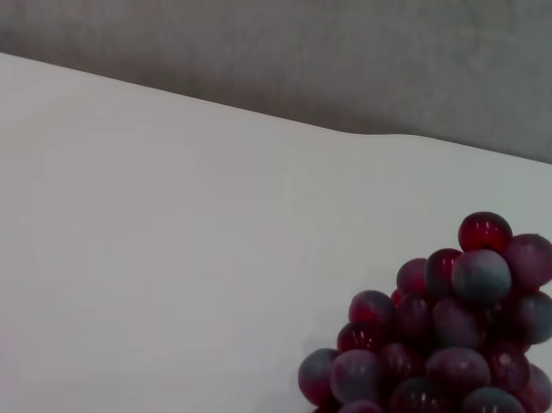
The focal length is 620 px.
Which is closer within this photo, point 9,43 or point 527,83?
point 527,83

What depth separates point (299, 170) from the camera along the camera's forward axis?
0.437 metres

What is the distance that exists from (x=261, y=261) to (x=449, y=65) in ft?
0.675

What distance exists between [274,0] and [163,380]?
30.1cm

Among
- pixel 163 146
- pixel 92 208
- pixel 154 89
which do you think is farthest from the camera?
pixel 154 89

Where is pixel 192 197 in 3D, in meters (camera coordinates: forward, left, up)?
(0.406, 0.054, 0.006)

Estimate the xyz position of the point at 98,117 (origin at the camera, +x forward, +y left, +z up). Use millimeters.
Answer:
(479, 134, 67)

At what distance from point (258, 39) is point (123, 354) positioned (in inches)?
11.28

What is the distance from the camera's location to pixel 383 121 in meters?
0.495

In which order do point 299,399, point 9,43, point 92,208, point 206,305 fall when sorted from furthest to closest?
point 9,43, point 92,208, point 206,305, point 299,399

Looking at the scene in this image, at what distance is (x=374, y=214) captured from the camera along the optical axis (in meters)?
0.402

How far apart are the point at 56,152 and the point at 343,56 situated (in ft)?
0.720

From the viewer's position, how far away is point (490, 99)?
44.9 cm

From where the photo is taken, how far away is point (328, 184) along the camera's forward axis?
42.5 cm

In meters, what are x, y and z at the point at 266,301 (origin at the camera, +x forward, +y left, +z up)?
(0.332, 0.005, -0.050)

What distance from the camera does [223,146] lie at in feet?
1.495

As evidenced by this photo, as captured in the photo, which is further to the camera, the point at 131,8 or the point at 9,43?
the point at 9,43

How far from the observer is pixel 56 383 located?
277mm

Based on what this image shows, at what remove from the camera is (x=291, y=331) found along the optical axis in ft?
1.033

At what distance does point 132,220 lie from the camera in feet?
1.252

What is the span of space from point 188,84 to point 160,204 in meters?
0.179

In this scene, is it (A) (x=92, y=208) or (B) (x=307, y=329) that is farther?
(A) (x=92, y=208)

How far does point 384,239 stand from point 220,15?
0.755 feet
